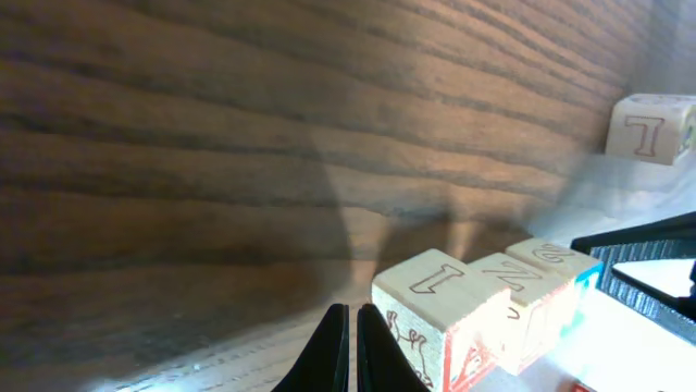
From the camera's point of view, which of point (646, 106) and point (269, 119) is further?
point (646, 106)

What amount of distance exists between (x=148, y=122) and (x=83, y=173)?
14 millimetres

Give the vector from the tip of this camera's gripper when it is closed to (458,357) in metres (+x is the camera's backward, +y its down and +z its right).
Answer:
(-0.002, 0.011, 0.031)

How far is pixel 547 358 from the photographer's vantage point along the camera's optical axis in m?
0.242

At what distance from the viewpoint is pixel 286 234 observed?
0.089 m

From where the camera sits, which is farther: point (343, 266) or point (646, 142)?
point (646, 142)

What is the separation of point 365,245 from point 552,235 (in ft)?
0.437

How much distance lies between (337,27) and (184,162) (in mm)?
46

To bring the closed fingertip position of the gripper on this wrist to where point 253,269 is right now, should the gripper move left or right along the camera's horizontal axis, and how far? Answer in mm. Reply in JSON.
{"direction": "left", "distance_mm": 23}

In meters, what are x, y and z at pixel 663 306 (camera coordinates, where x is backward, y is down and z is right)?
(-0.153, 0.048, 0.137)

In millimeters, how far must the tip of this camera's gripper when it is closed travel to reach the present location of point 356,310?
16

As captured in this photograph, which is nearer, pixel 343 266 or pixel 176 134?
pixel 176 134

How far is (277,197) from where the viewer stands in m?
0.085

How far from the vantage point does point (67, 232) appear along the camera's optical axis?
2.42 inches

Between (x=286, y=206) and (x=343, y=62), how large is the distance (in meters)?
0.037

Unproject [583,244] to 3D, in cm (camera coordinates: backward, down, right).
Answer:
(-16.2, 2.2, 10.8)

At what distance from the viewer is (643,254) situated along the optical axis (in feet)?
0.508

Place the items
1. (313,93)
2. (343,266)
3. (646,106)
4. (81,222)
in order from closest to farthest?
(81,222)
(313,93)
(343,266)
(646,106)

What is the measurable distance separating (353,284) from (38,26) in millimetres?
90

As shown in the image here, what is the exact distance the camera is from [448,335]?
0.091 metres

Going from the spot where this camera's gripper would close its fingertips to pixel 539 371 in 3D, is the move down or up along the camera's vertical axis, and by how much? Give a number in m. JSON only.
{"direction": "down", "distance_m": 0.086}

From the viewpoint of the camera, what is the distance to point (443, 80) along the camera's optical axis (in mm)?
106

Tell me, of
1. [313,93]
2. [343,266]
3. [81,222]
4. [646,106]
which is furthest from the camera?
[646,106]

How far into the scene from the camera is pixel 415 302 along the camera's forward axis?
0.099 metres

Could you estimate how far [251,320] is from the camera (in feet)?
0.293

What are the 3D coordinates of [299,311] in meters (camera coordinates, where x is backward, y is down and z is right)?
(-0.098, 0.032, -0.014)
